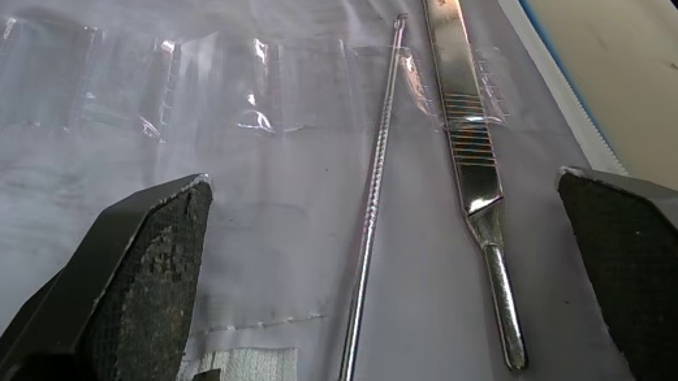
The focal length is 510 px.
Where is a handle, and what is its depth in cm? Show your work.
Pixel: (495, 255)
Endpoints: (492, 245), (518, 370)
Apparent size = sqrt((518 - 492)**2 + (370 - 245)**2) = 128 px
True size ~ 2.1 cm
Depth = focal length * true size / apparent size = 510 * 2.1 / 128 = 8.4 cm
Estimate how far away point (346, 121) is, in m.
0.111
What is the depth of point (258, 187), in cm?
9.9
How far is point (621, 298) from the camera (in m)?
0.078
